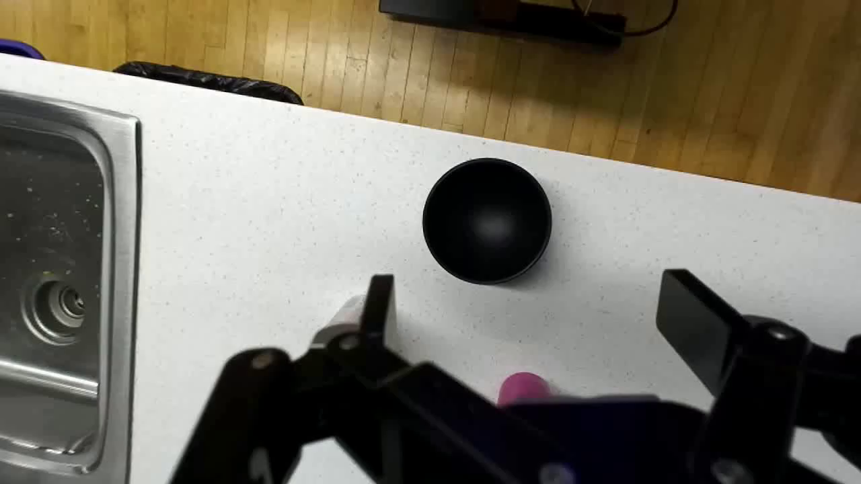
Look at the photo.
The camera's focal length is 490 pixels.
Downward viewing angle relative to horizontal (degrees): 78
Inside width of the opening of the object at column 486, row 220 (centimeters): 11.2
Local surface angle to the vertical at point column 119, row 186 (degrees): 89
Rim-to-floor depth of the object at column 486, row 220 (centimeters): 5.3
